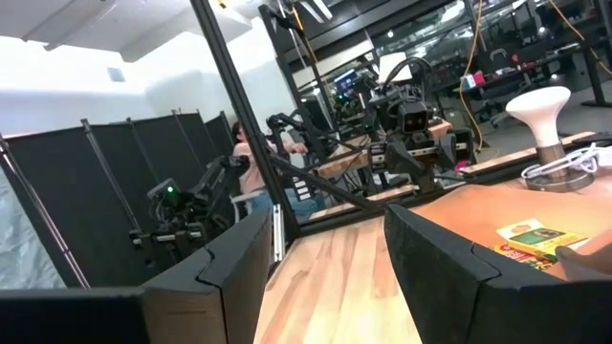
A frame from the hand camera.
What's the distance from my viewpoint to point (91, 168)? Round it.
2.3 meters

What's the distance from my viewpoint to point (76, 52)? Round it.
3.9 meters

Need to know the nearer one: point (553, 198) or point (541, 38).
point (553, 198)

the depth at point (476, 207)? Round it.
0.5 meters

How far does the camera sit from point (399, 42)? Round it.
4.3 meters

